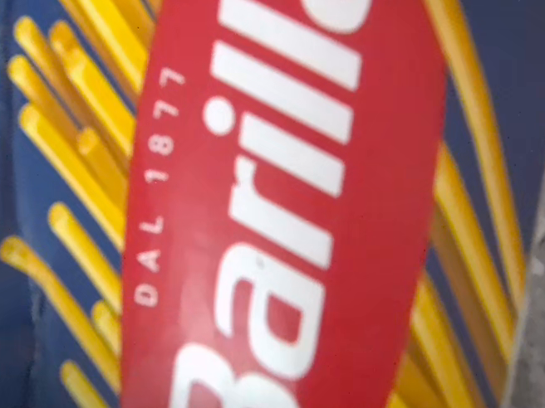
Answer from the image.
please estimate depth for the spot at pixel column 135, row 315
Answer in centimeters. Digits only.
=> 6.2
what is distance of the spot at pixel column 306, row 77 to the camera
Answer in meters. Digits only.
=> 0.058
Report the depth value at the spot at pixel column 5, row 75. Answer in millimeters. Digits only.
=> 64
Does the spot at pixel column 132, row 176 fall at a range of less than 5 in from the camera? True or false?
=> true
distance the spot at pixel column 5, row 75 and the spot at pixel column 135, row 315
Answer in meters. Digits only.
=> 0.031
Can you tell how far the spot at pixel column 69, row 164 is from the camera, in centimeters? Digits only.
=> 6.2
